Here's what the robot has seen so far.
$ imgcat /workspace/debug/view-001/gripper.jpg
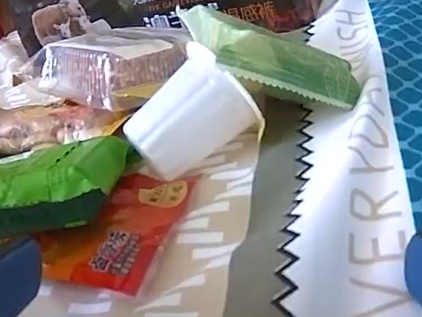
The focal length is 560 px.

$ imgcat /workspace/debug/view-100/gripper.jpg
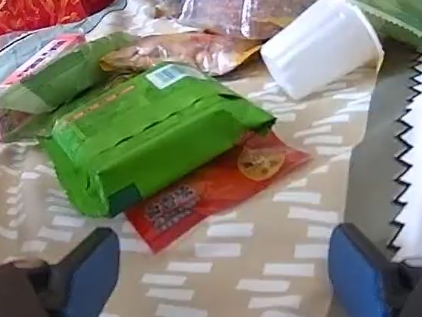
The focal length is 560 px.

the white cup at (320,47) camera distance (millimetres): 237
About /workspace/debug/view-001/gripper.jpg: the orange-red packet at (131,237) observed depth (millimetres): 179
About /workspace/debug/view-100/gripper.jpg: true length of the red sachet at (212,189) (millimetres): 65
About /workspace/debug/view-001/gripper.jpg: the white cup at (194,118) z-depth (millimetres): 207
